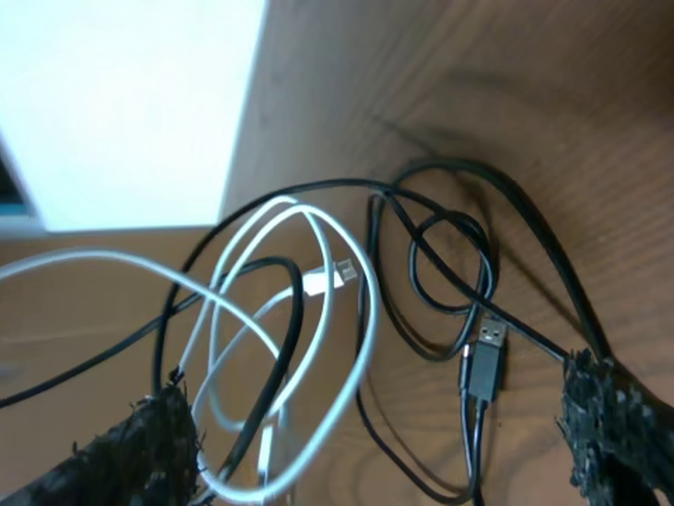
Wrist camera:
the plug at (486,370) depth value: 0.220 m
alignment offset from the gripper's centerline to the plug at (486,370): right by 0.059 m, then down by 0.073 m
